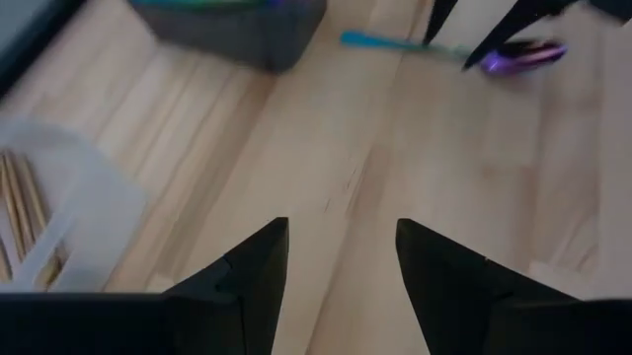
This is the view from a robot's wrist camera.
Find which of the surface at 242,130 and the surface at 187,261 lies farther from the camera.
From the camera's viewpoint, the farther of the surface at 242,130 and the surface at 187,261 is the surface at 242,130.
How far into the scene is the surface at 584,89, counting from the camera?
The surface at 584,89 sits 290 millimeters from the camera.
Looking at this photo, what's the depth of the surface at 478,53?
The camera sees the surface at 478,53 at a depth of 271 millimeters.
